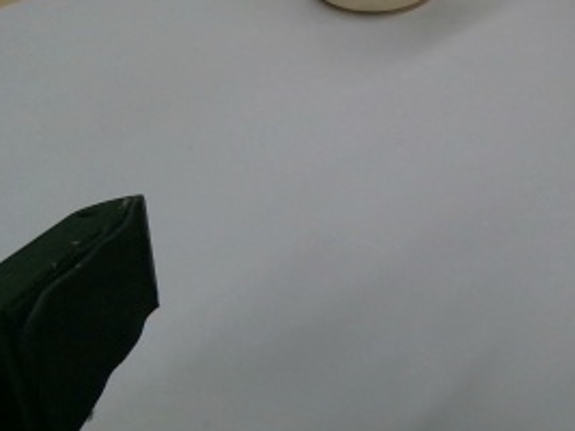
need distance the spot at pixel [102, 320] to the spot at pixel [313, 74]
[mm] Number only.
224
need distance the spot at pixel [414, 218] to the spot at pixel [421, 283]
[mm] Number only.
33
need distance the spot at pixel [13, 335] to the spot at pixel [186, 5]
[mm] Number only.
324
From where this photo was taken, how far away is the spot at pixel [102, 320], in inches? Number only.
3.1
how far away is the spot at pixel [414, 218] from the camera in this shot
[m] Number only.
0.203
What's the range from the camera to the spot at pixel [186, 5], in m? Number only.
0.340
